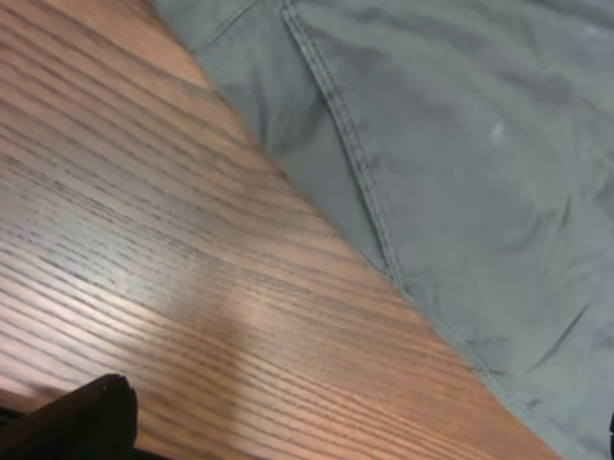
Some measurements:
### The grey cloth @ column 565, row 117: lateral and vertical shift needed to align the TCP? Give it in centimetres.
Right 10.3 cm and up 0.4 cm.

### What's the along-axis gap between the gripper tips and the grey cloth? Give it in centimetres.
20.3 cm.

